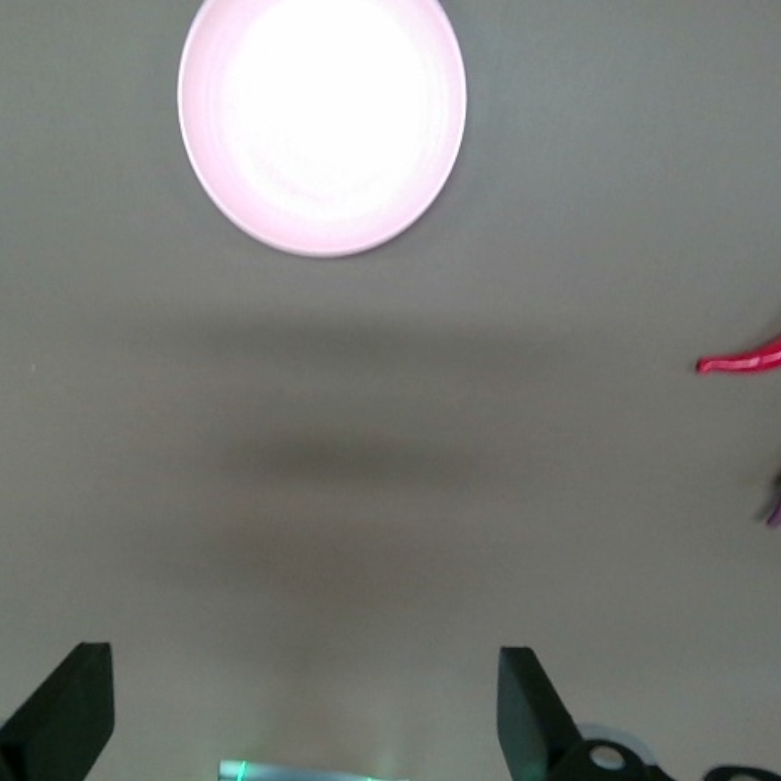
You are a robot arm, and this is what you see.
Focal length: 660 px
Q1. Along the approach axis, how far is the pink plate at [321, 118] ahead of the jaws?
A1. ~31.7 centimetres

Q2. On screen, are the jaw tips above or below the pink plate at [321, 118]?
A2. below

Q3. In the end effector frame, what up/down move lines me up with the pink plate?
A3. up 24.2 centimetres

